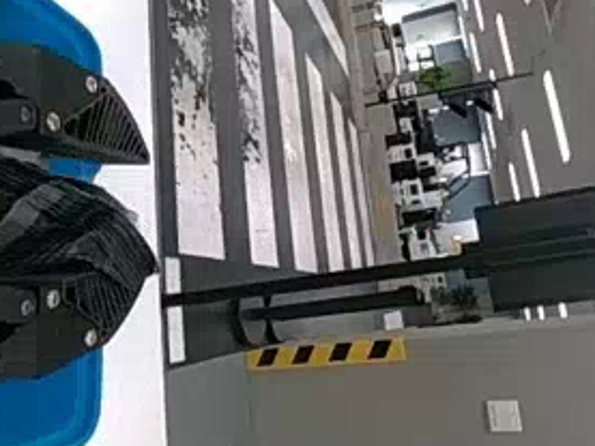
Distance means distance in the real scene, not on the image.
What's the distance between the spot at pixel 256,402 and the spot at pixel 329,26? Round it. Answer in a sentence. A string stretched from the spot at pixel 256,402 to the spot at pixel 329,26 would measure 17 ft.
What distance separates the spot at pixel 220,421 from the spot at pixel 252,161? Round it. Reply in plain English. Straight-line distance, the spot at pixel 220,421 to the spot at pixel 252,161: 5 ft.
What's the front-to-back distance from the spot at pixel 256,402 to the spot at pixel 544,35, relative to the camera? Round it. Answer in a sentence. The spot at pixel 544,35 sits deeper in the scene than the spot at pixel 256,402, by 12 ft.
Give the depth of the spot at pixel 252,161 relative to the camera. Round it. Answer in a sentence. The camera sees the spot at pixel 252,161 at a depth of 9 ft.
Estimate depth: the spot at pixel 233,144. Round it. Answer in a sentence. The distance between the lens and the spot at pixel 233,144 is 9 ft.
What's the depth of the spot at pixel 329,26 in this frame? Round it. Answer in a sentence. From where the picture was taken, the spot at pixel 329,26 is about 20 ft away.
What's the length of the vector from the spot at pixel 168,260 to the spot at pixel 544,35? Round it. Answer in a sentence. The actual distance between the spot at pixel 168,260 and the spot at pixel 544,35 is close to 20 ft.
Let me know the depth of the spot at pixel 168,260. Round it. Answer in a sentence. The estimated depth of the spot at pixel 168,260 from the camera is 6 ft.
